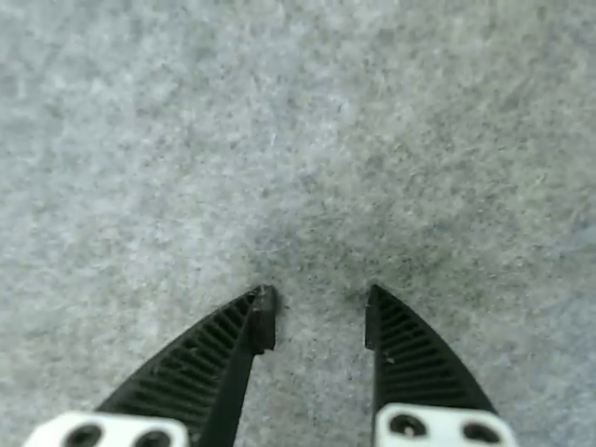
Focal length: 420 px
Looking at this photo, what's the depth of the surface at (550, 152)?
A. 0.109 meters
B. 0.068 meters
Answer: A
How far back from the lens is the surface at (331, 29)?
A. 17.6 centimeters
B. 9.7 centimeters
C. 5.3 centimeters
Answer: B
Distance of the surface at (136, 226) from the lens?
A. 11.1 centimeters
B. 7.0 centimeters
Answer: A
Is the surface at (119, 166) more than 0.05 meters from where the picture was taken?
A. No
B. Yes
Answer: B
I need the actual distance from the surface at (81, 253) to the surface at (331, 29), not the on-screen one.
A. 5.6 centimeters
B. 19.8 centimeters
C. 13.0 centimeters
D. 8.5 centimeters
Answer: D
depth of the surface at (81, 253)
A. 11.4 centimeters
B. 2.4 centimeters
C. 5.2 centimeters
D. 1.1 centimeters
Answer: A
